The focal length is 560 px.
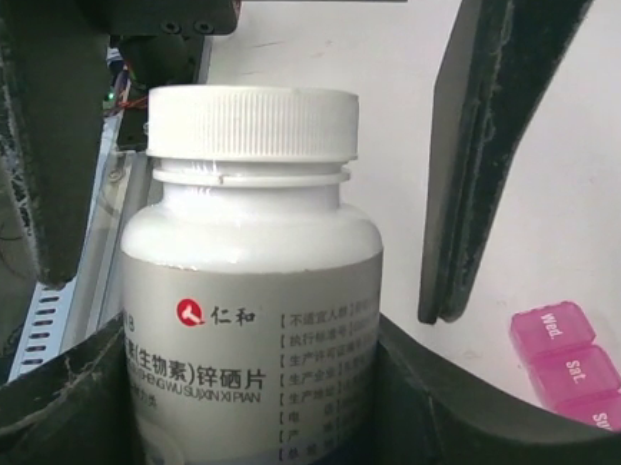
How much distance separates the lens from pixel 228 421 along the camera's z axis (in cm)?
9.0

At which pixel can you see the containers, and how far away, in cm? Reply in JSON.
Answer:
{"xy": [571, 364], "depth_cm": 32.0}

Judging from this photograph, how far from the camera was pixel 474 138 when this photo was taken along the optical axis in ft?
0.355

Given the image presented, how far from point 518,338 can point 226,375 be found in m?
0.287

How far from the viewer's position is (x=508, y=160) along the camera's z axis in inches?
4.32

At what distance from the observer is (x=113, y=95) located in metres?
0.556

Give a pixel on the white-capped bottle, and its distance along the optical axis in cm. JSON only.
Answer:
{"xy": [256, 271], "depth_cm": 8.7}

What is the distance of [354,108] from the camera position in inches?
3.94

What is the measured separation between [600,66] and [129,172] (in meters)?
0.409

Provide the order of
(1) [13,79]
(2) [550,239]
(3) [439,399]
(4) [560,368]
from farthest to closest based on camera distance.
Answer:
(2) [550,239] > (4) [560,368] > (1) [13,79] > (3) [439,399]

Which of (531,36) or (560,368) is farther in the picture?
(560,368)

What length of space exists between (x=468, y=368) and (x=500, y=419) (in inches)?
11.46

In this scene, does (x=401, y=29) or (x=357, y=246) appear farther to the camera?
(x=401, y=29)

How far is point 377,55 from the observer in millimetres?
530

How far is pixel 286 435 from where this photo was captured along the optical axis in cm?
9.3

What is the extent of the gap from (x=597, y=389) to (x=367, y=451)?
0.248 meters

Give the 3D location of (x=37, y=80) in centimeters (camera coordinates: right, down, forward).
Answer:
(-6.0, -3.4, 11.8)

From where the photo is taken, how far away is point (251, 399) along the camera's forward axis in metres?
0.090

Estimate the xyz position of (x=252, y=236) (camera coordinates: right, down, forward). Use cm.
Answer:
(-0.9, 0.1, 8.9)
